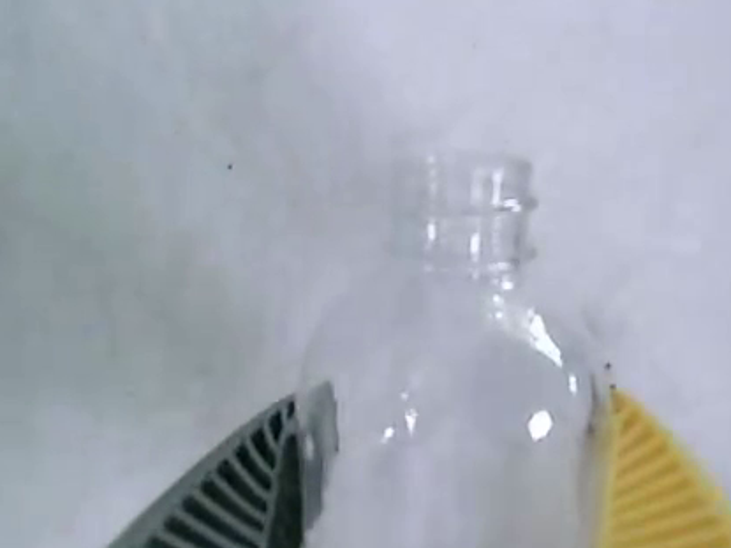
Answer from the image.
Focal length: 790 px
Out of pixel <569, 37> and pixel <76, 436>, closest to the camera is pixel <76, 436>.
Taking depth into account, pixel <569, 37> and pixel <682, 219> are 5 centimetres apart.
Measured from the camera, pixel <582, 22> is 19 centimetres away.
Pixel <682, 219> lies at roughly 19 centimetres from the camera.
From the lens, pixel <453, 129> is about 18 centimetres away.
